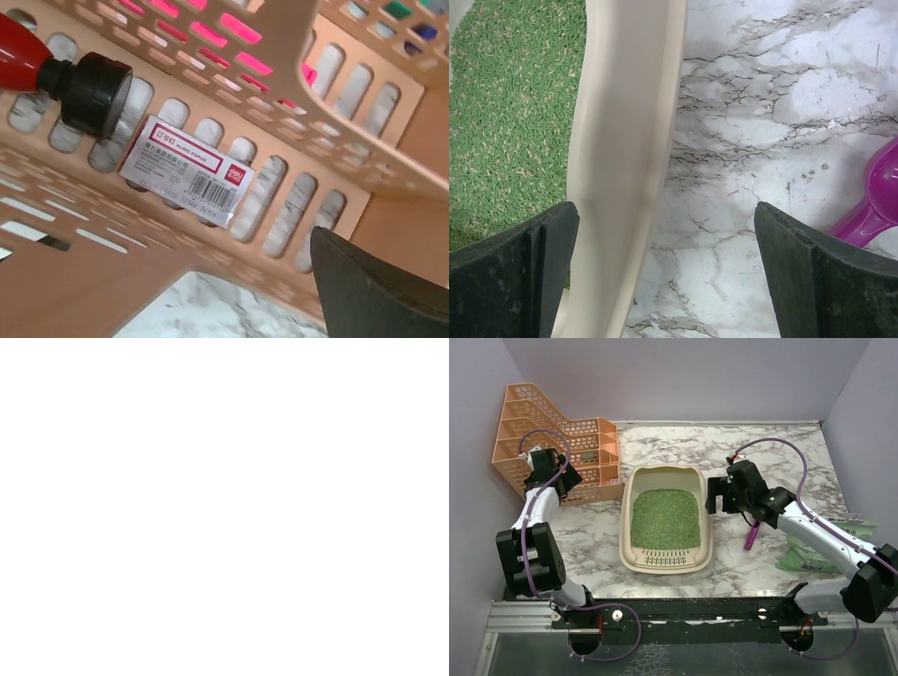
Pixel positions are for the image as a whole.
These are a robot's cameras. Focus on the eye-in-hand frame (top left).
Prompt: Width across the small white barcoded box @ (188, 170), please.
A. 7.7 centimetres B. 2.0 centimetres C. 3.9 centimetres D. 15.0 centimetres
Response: C

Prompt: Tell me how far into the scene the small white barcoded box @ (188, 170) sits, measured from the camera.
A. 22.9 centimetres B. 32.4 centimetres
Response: A

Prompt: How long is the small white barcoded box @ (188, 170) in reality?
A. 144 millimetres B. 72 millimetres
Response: B

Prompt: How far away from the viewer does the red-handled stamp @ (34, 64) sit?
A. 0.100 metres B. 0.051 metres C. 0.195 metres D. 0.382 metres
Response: C

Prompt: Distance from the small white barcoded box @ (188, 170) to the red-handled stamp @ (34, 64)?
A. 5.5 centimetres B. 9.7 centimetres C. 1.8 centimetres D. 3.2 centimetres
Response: B

